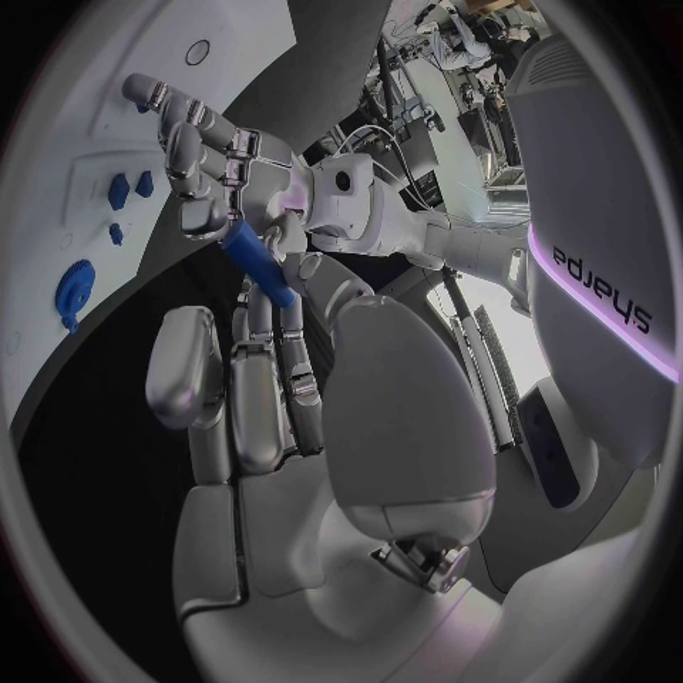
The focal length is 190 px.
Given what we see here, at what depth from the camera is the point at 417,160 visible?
1.130 meters

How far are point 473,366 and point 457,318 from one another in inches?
5.82

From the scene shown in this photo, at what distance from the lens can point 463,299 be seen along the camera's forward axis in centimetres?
58.2

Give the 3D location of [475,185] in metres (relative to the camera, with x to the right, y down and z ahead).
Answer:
(2.229, -2.012, 2.222)

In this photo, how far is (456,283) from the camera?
600 millimetres

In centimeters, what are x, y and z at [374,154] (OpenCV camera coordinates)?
(28.8, -116.7, 120.4)

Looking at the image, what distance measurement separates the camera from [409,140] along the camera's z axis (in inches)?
42.12

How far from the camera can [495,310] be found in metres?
0.510

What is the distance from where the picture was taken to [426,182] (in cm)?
248.6

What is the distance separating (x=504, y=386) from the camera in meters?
0.433

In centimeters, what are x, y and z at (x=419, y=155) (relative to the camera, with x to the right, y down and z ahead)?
(61.3, -112.3, 111.1)

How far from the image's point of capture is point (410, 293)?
7.828 feet

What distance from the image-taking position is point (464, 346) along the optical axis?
559 millimetres
